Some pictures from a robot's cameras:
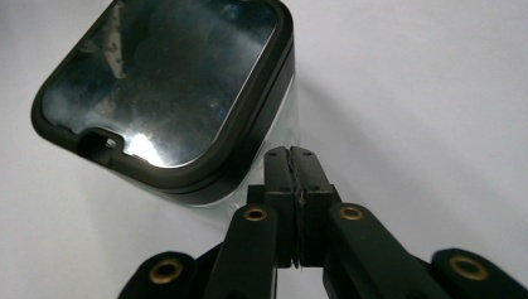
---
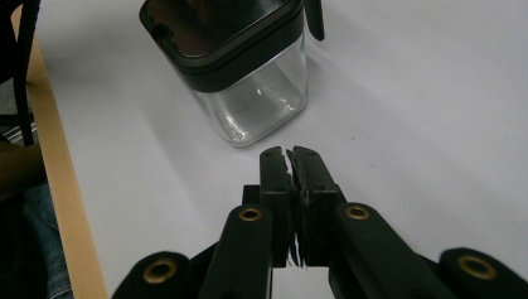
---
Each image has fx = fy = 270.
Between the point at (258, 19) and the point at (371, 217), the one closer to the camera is the point at (371, 217).
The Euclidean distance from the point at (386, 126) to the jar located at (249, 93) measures 9.8 centimetres.
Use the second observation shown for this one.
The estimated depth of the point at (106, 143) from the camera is 22.6 centimetres.
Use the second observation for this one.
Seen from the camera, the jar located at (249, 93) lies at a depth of 15.1 centimetres.
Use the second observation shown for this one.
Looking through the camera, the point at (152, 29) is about 13.8 centimetres away.
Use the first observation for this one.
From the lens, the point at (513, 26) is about 18.3 centimetres away.
